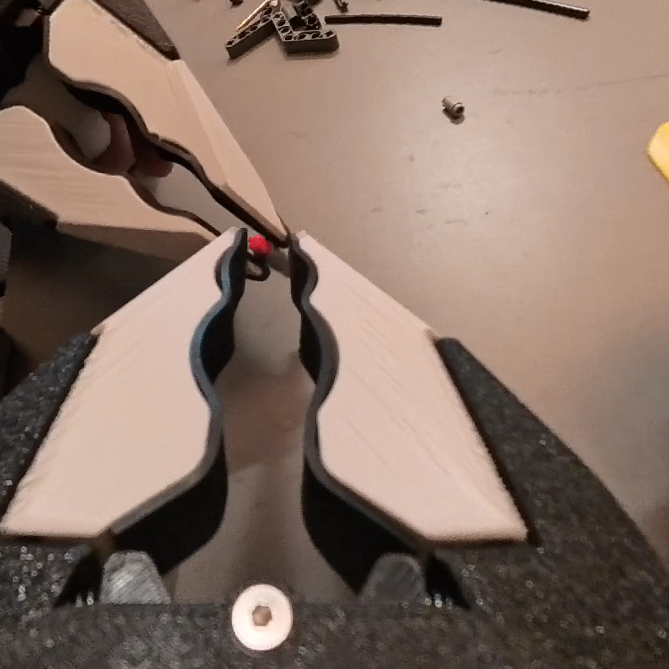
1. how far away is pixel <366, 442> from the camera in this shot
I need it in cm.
Maybe 7.8 centimeters.
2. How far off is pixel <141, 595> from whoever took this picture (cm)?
Pixel <141, 595> sits about 5.8 centimeters away.
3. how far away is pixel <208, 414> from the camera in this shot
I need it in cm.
Its depth is about 7.9 centimeters.
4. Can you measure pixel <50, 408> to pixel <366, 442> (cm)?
Approximately 4.8 centimeters.
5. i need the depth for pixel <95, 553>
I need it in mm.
It's roughly 62 millimeters from the lens.
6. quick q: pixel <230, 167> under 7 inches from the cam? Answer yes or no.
Yes
